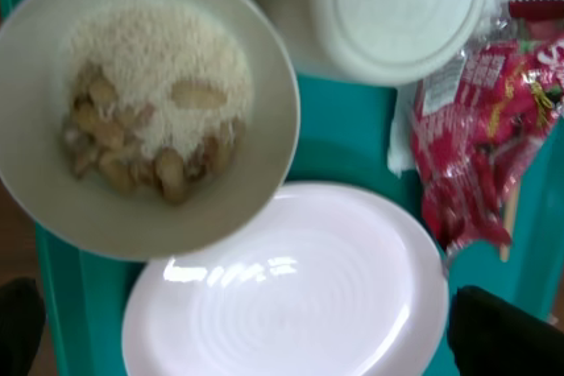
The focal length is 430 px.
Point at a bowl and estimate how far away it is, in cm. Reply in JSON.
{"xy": [119, 227], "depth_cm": 18.7}
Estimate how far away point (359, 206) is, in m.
0.22
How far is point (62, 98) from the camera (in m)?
0.19
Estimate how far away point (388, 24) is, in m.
0.13
